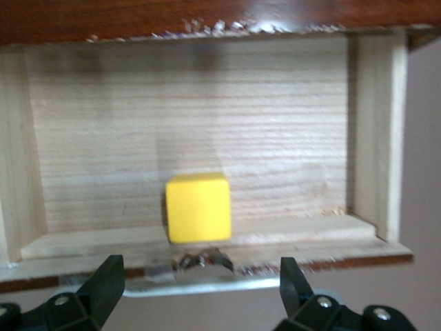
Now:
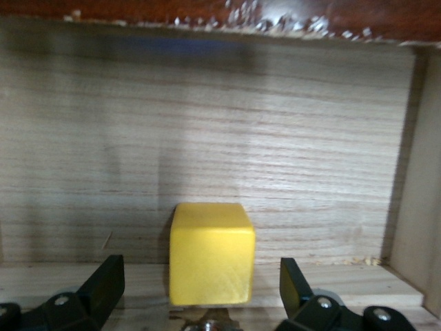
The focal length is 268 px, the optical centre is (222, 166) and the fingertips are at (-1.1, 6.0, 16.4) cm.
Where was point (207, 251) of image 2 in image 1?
[194, 199]
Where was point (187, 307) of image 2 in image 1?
[185, 245]
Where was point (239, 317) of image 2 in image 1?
[227, 251]
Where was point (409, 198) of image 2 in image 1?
[360, 155]
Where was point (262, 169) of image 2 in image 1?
[238, 142]
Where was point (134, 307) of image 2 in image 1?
[147, 248]
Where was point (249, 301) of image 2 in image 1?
[232, 238]
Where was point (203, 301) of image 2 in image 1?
[194, 238]
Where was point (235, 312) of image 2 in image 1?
[224, 248]
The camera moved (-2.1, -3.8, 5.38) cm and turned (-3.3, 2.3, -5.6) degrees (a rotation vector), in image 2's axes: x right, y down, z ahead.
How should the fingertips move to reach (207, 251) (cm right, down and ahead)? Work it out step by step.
In image 1: (194, 199)
Lens distortion: small
With the camera's turn undone = (194, 199) rotated by (3.3, -2.3, 5.6) degrees = (181, 180)
Shift in y = 180 - 251 = -71 px
Pixels from centre = 180 - 166 = 14 px
Depth = (focal length * move down - pixels from centre * move ahead) / shift = (268 * (-3.8) - 14 * 5.38) / (-71) = (-1018.4 - 75.32) / (-71) = -1093.72 / (-71) = 15.4 cm
Right of the camera = (x - centre x) * depth / focal length = (207 - 222) * 15.4 / 268 = -0.9 cm
Down from the camera = (y - centre y) * depth / focal length = (251 - 166) * 15.4 / 268 = 4.9 cm
Offset = (right, down, depth) - fingertips = (-0.9, 4.9, 15.4) - (-1.1, 6.0, 16.4) = (0.2, -1.1, -1.0) cm
Between the fingers? maybe
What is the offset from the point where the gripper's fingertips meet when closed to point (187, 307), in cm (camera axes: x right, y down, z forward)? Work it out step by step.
In image 1: (185, 245)
Lens distortion: small
With the camera's turn undone = (185, 245) rotated by (3.3, -2.3, 5.6) degrees = (168, 225)
Shift in y = 225 - 307 = -82 px
Pixels from centre = 225 - 166 = 59 px
Depth = (focal length * move down - pixels from centre * move ahead) / shift = (268 * (-3.8) - 59 * 5.38) / (-82) = (-1018.4 - 317.42) / (-82) = -1335.82 / (-82) = 16.3 cm
Right of the camera = (x - centre x) * depth / focal length = (187 - 222) * 16.3 / 268 = -2.1 cm
Down from the camera = (y - centre y) * depth / focal length = (307 - 166) * 16.3 / 268 = 8.6 cm
Offset = (right, down, depth) - fingertips = (-2.1, 8.6, 16.3) - (-1.1, 6.0, 16.4) = (-1.0, 2.6, -0.1) cm
Between the fingers? no
